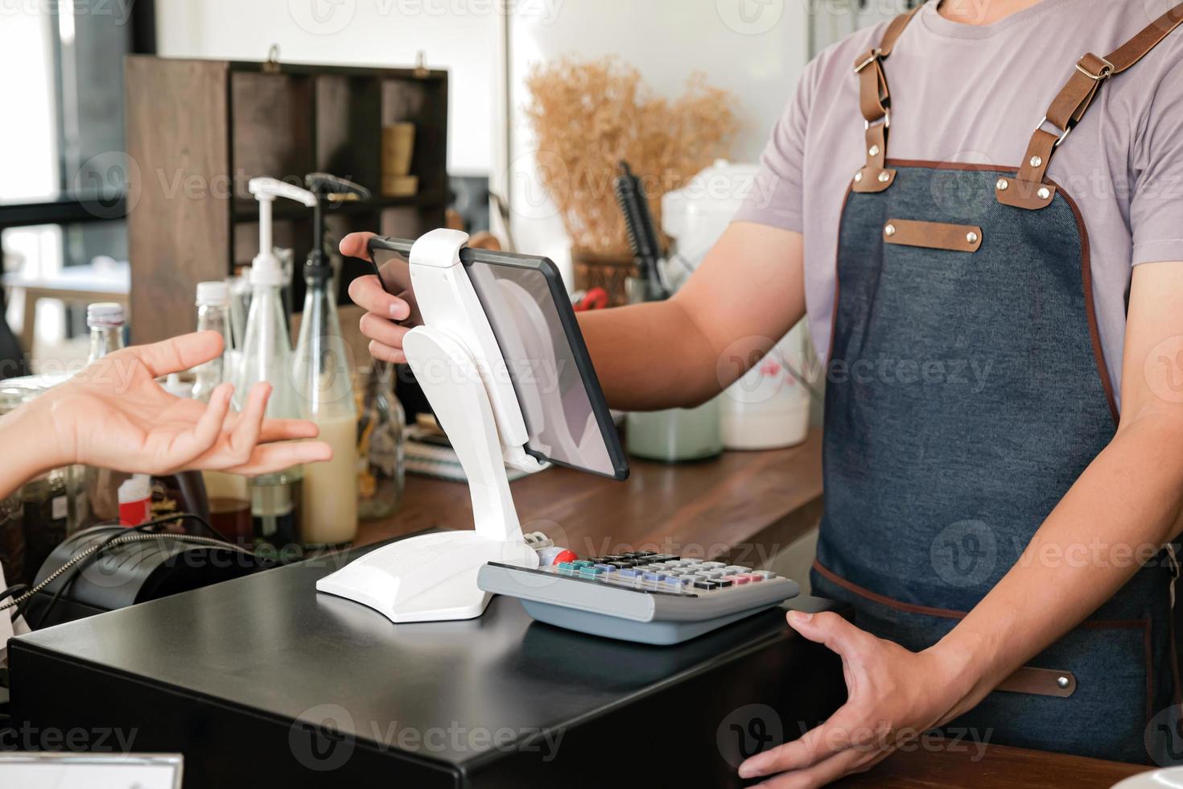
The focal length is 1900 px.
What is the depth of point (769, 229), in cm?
176.6
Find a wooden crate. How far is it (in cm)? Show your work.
Position in the image: (254, 141)
Opposite edges: (129, 214), (446, 101)
Size in the image = √((446 - 129)² + (214 - 101)²) = 337 px
Actual size ≈ 39.7 cm
Distance = focal length × actual size / size in the image = 1900 × 39.7 / 337 = 223.8 cm
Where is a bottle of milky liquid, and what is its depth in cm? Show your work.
Position in the image: (327, 410)
Opposite edges: (319, 234), (335, 544)
Size in the image = √((335 - 319)² + (544 - 234)²) = 310 px
Actual size ≈ 30.9 cm
Distance = focal length × actual size / size in the image = 1900 × 30.9 / 310 = 189.4 cm
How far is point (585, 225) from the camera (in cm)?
279.3
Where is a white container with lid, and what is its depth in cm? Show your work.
Position in the image: (768, 380)
Opposite edges: (699, 174), (780, 446)
Size in the image = √((780 - 699)² + (446 - 174)²) = 284 px
Actual size ≈ 35.2 cm
Distance = focal length × actual size / size in the image = 1900 × 35.2 / 284 = 235.5 cm
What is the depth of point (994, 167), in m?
1.611
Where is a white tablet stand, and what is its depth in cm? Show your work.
Position in the image: (476, 445)
Opposite edges: (437, 619), (465, 236)
Size in the image = √((465 - 437)² + (619 - 236)²) = 384 px
Actual size ≈ 28.6 cm
Distance = focal length × actual size / size in the image = 1900 × 28.6 / 384 = 141.5 cm
